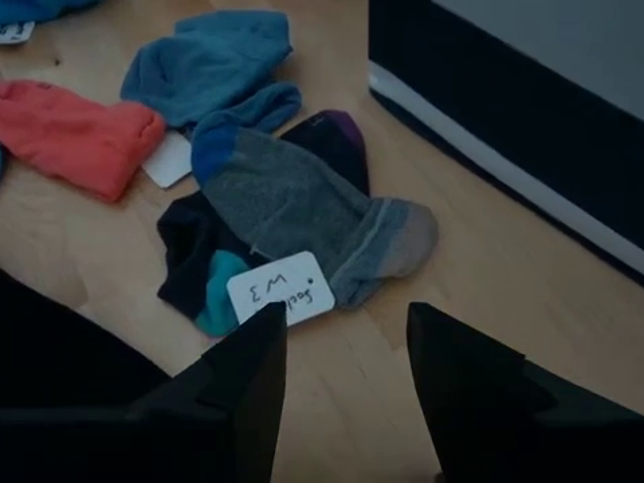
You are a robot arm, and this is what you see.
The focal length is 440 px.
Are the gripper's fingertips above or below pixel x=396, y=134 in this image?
below
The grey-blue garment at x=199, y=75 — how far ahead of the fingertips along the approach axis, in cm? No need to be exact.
23 cm
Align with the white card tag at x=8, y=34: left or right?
left
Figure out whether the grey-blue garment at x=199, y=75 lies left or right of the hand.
left
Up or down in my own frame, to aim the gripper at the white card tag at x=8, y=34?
up
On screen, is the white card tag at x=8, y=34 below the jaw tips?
no
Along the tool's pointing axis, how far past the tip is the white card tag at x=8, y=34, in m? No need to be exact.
0.28 m
